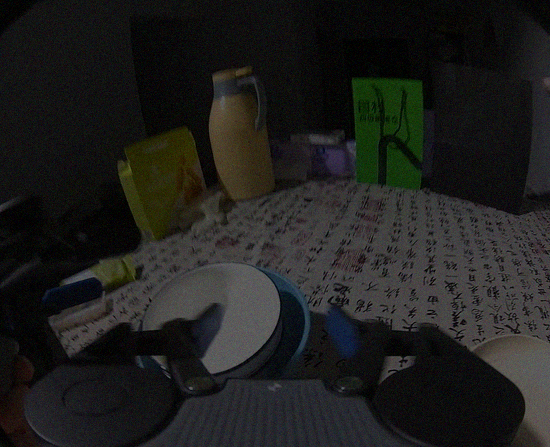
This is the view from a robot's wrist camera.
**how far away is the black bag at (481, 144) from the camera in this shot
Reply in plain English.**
The estimated depth of the black bag at (481, 144) from the camera is 40.4cm.

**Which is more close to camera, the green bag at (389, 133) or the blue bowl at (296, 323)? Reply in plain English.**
Comparing the green bag at (389, 133) with the blue bowl at (296, 323), the nearer to the camera is the blue bowl.

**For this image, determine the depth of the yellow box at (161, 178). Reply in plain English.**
From the lens, the yellow box at (161, 178) is about 48.9cm away.

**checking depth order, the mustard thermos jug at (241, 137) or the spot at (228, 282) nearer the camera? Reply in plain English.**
The mustard thermos jug at (241, 137) and the spot at (228, 282) differ in depth, and the closer of them is the spot at (228, 282).

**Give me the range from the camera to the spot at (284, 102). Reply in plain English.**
In this image, the depth of the spot at (284, 102) is roughly 253.5cm.

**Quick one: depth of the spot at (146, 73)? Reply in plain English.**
The spot at (146, 73) lies at roughly 209.4cm from the camera.

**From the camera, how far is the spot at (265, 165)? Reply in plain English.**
In camera coordinates, the spot at (265, 165) has a depth of 59.9cm.

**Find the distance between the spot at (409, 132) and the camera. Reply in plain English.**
The distance from the camera to the spot at (409, 132) comes out to 50.4cm.

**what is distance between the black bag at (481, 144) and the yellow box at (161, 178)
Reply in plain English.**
The segment joining the black bag at (481, 144) and the yellow box at (161, 178) has a length of 72.1cm.

